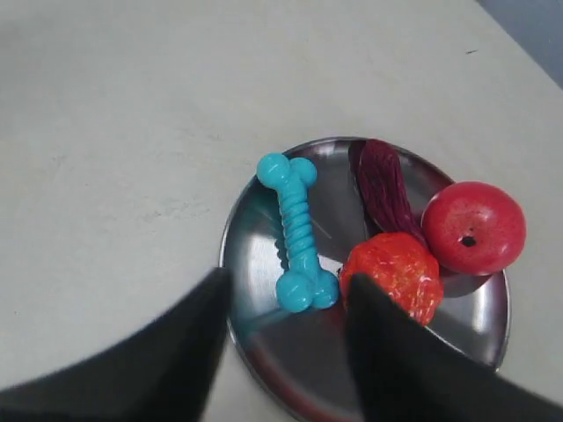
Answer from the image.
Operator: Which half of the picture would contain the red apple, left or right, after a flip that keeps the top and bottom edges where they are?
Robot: Left
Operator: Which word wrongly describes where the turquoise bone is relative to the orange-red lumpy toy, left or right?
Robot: Right
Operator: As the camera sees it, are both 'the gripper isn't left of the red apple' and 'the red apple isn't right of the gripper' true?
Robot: No
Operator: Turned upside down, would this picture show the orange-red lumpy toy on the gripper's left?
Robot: Yes
